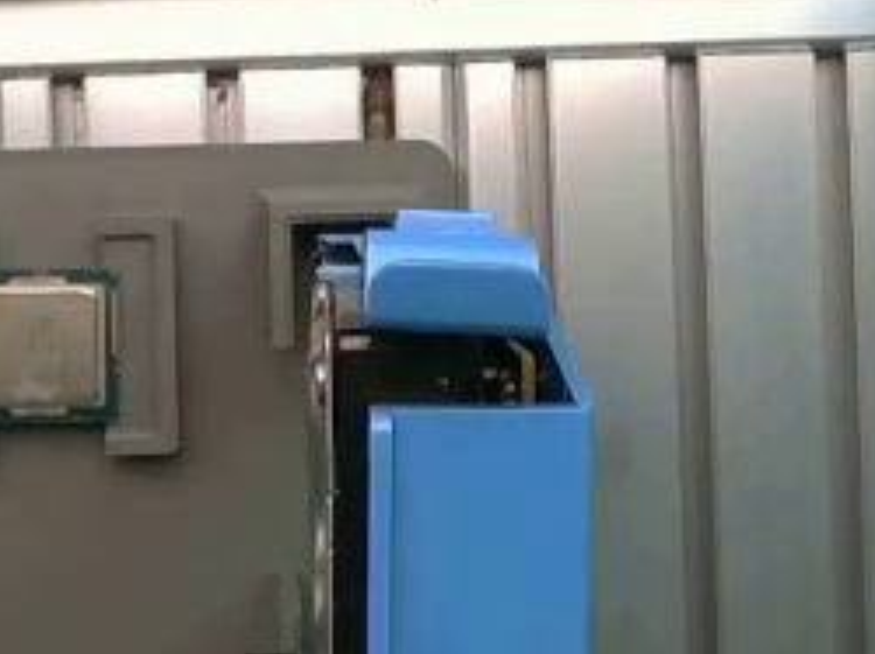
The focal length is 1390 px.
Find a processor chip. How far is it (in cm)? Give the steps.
Position in the image: (43, 330)
Opposite edges: (43, 274), (43, 421)
Size in pixels = 421 - 274 = 147 px
Physical size ≈ 3.6 cm
Distance from the camera = focal length · physical size / size in pixels = 1390 · 3.6 / 147 = 34.0 cm
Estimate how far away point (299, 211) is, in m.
0.336
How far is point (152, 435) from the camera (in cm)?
33.7
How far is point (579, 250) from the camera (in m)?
0.361
